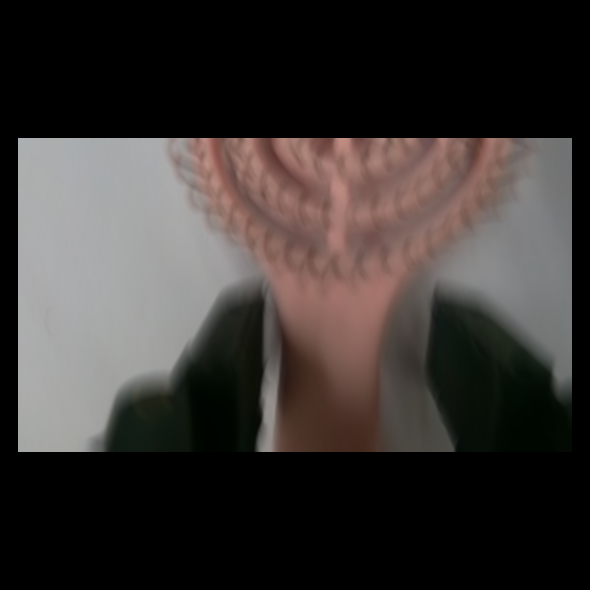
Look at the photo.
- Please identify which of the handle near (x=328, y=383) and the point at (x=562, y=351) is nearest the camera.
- The handle near (x=328, y=383)
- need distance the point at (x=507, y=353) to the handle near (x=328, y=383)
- 3.0 cm
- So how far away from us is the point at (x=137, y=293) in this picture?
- 11.5 cm
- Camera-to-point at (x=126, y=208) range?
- 11.2 cm
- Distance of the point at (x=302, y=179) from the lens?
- 8.6 cm
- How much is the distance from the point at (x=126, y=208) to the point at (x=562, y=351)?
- 11.2 cm
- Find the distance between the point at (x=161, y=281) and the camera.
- 11.4 cm
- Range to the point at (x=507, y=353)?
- 6.8 cm
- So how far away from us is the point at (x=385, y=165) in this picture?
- 8.9 cm
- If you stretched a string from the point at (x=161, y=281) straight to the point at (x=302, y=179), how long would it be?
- 4.9 cm
